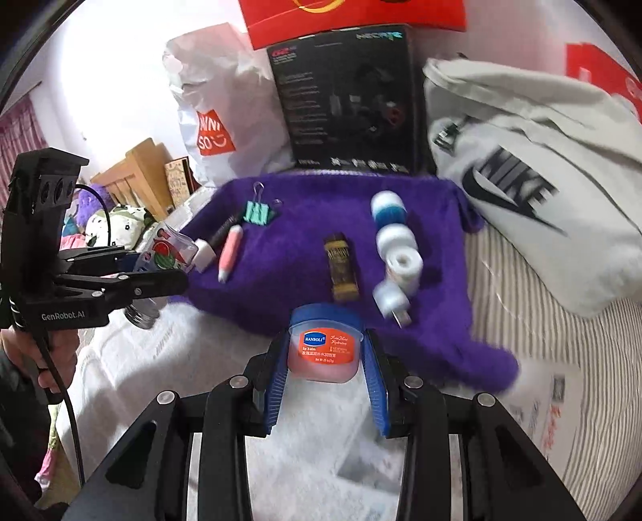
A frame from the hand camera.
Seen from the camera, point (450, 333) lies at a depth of 13.7 centimeters.
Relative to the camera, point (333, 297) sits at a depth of 21.6 centimeters.
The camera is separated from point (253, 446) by 14.3 centimeters.
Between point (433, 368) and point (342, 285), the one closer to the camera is point (433, 368).
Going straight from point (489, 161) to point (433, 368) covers 21.1 centimeters.
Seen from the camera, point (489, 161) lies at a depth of 19.7 centimeters.
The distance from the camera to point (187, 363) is 19.8 centimeters.
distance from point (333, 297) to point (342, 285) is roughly 1.4 centimeters
